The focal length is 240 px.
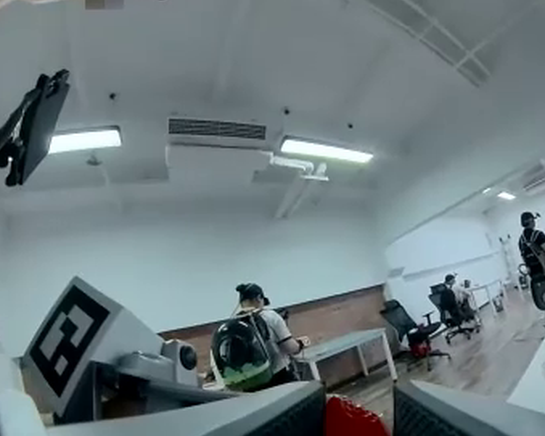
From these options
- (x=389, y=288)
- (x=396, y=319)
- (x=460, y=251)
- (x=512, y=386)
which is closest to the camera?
(x=512, y=386)

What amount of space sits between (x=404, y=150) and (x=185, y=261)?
363.8 centimetres

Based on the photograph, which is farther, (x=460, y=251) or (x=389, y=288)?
(x=460, y=251)

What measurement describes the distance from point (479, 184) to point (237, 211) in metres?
3.442

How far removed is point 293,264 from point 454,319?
9.222ft

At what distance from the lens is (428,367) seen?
7.859 ft

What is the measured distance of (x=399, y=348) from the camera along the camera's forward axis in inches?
133.77

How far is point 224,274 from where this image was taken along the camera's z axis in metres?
3.362

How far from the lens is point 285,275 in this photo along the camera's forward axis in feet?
11.651

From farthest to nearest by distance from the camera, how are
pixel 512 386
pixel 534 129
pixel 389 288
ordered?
pixel 389 288 → pixel 534 129 → pixel 512 386

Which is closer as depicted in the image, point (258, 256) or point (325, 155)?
point (325, 155)

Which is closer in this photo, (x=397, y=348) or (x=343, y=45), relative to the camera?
(x=343, y=45)

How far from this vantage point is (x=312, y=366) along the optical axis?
2.475m

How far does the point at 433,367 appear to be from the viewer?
7.654 ft

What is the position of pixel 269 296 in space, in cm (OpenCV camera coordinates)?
(-7.9, 108.2, 335.6)

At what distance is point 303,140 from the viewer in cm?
252.8

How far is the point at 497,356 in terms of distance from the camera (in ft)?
5.604

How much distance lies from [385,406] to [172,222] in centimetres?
350.3

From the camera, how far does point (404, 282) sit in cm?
388.5

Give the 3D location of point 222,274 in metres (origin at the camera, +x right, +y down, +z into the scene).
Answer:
(-0.688, 0.735, 3.357)

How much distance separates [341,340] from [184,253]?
2415 mm

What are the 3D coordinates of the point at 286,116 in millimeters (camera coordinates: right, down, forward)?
(123, -1177, 2862)

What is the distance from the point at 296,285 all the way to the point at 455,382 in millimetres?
2500
